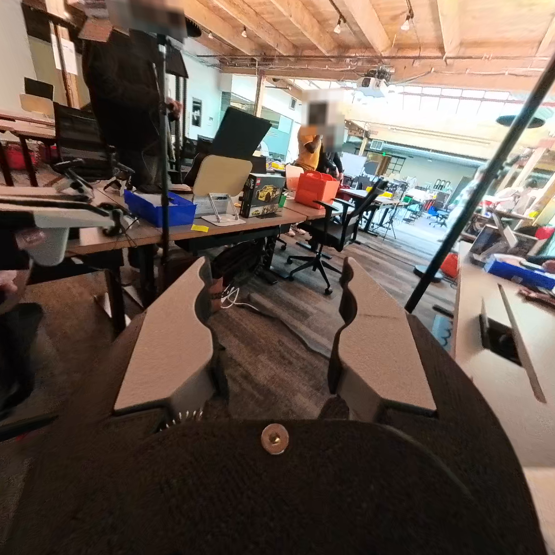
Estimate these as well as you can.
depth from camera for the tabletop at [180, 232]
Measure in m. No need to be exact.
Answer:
about 1.1 m
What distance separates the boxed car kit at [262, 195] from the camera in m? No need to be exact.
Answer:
about 1.5 m
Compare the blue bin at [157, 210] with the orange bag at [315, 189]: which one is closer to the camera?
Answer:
the blue bin
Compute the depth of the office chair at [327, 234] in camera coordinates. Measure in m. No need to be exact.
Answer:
about 2.1 m
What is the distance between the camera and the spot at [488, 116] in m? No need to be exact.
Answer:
about 4.5 m
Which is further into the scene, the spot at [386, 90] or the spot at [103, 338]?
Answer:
the spot at [386, 90]
